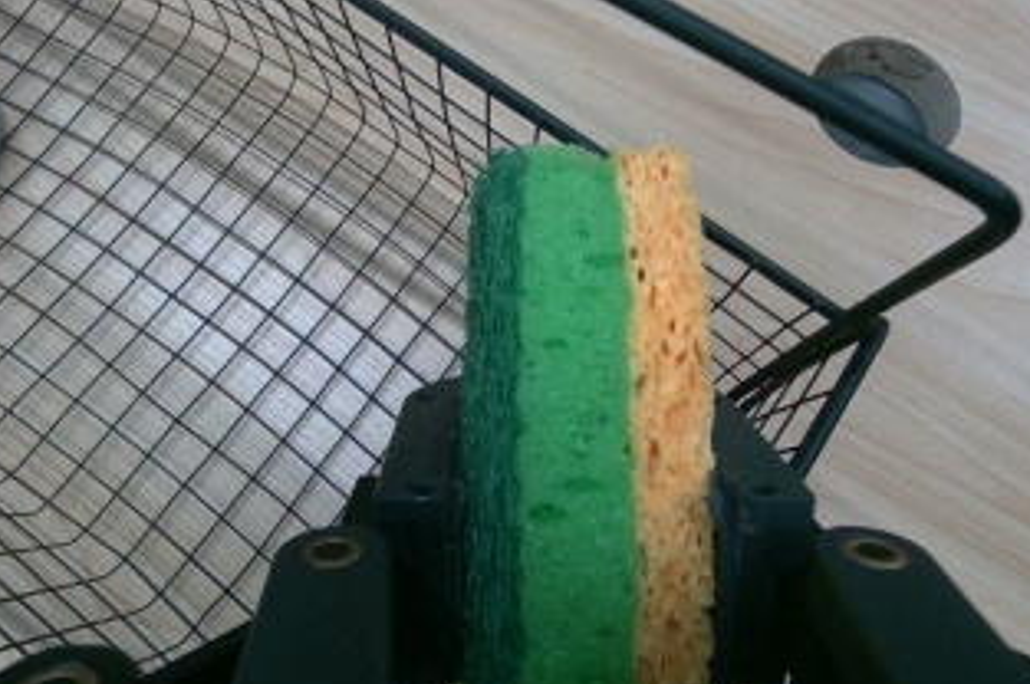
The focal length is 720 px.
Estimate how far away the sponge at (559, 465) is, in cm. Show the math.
True size: about 2.8 cm
Opposite edges: (462, 465), (715, 465)
Size in the image = 715 - 462 = 253 px
Depth = focal length * true size / size in the image = 720 * 2.8 / 253 = 8.0 cm
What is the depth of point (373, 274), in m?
0.208
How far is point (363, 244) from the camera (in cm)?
21.1
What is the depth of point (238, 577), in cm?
18.6
